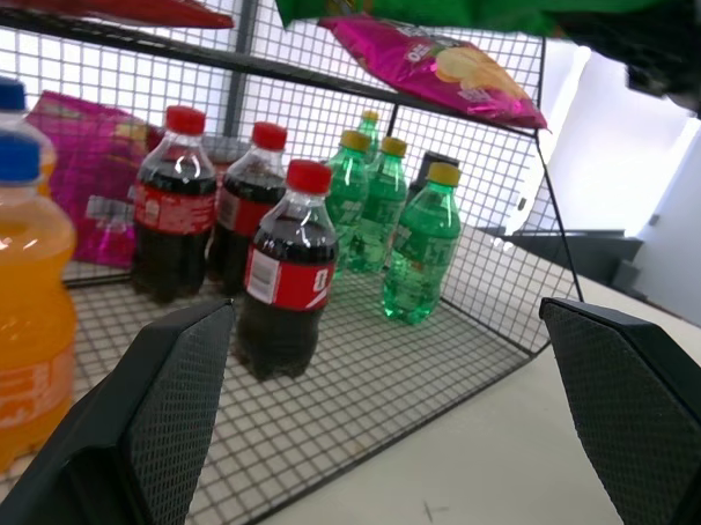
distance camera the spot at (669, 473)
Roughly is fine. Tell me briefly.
6 cm from the camera.

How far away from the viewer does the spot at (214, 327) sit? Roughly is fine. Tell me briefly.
About 9 cm.

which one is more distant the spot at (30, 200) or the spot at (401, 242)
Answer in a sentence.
That's the spot at (401, 242).

